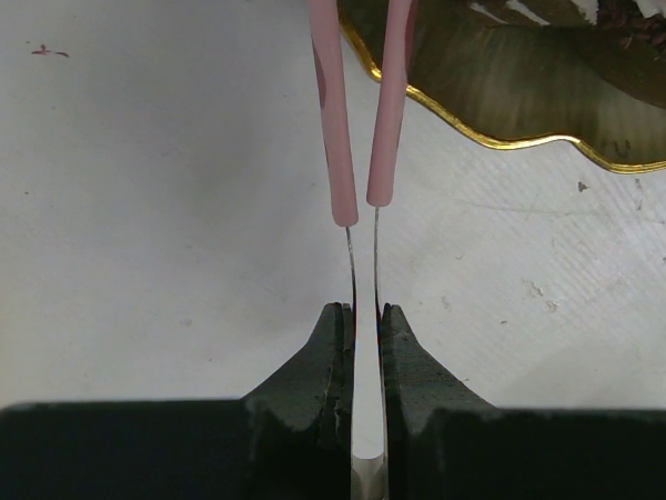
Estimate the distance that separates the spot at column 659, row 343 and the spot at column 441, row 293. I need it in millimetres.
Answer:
Approximately 122 mm
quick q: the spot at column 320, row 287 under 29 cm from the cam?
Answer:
Yes
